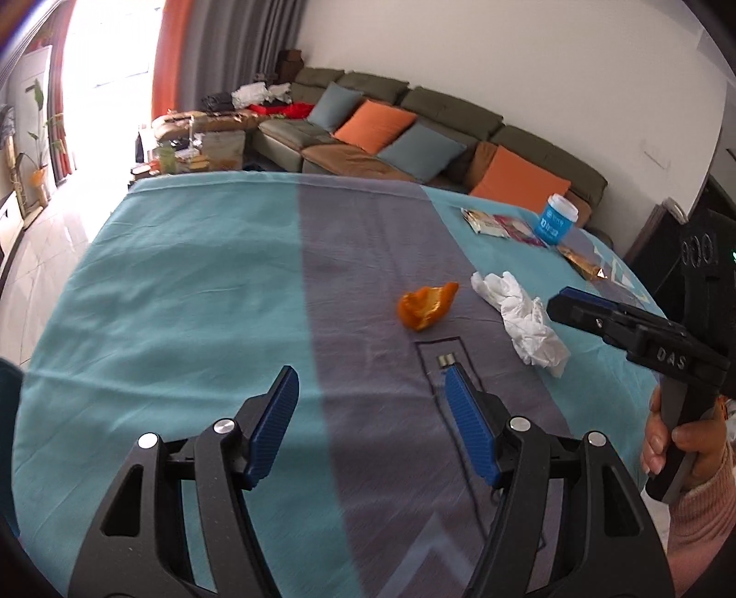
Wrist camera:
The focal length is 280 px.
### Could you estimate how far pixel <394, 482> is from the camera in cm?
11.3 cm or so.

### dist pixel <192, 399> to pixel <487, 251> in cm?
About 30.1 cm, straight-line.

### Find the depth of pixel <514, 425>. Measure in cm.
About 7.1 cm.

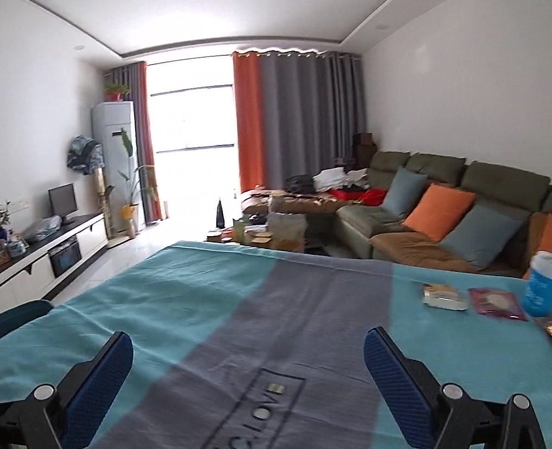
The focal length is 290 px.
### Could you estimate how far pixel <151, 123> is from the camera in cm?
332.4 cm or so.

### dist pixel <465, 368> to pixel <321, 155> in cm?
About 363.2 cm, straight-line.

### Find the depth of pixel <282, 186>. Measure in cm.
About 370.0 cm.

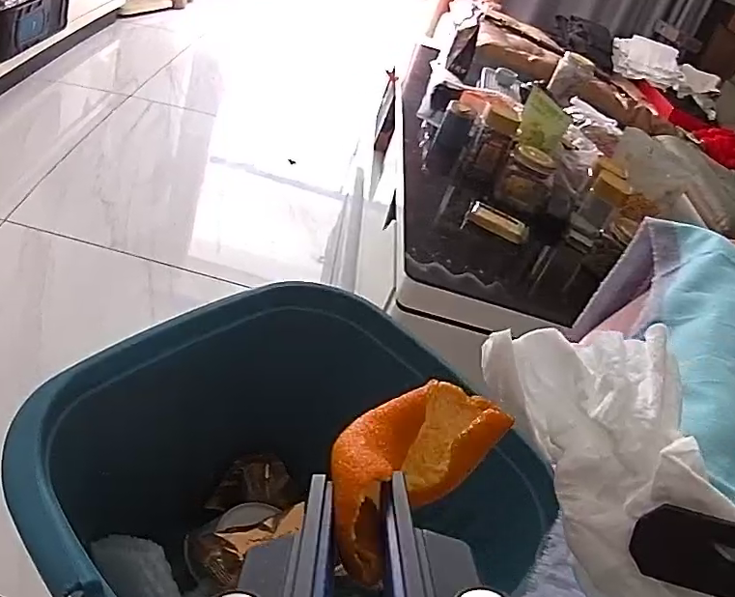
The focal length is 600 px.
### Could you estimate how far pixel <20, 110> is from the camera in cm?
154.5 cm or so.

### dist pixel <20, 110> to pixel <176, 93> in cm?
About 55.3 cm, straight-line.

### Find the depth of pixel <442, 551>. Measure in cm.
About 9.1 cm.

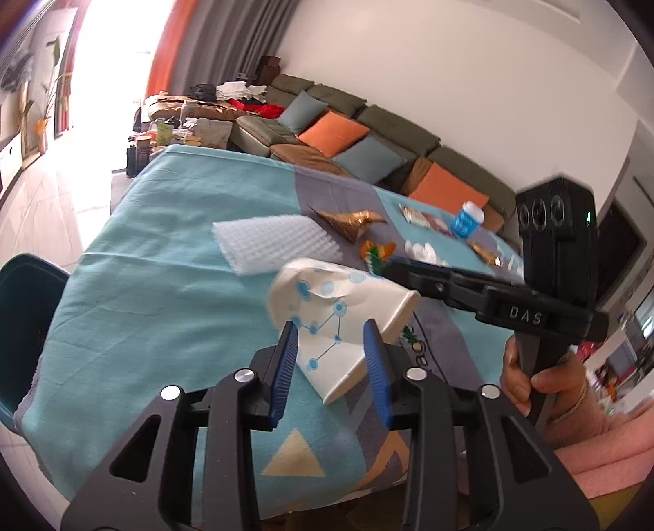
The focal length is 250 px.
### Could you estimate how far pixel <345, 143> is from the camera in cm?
169.3 cm or so.

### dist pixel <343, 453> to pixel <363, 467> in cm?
About 1.7 cm, straight-line.

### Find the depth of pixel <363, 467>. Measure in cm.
About 11.8 cm.

